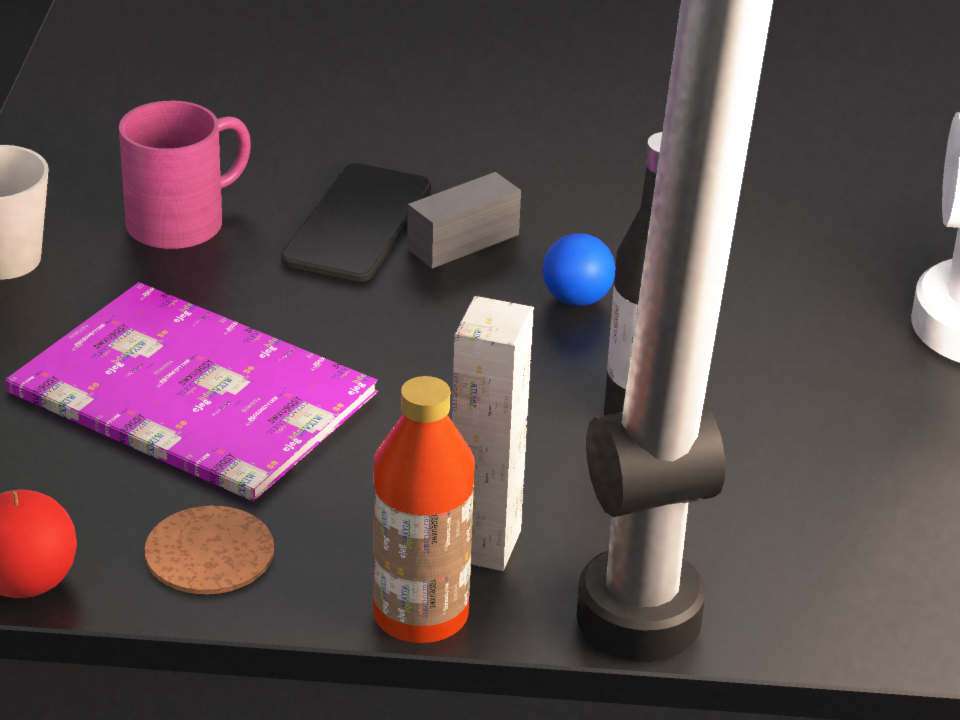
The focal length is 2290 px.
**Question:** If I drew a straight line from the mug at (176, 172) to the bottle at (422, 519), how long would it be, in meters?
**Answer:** 0.50 m

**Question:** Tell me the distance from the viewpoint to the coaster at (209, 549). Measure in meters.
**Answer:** 1.55 m

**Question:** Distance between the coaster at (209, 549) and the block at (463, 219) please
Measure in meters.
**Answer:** 0.41 m

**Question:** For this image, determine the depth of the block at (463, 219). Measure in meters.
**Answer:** 1.83 m

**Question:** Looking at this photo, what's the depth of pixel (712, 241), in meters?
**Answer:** 1.29 m

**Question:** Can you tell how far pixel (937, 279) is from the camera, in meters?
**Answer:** 1.78 m

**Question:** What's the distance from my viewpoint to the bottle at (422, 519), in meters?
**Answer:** 1.42 m

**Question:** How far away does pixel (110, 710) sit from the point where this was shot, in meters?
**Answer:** 2.73 m

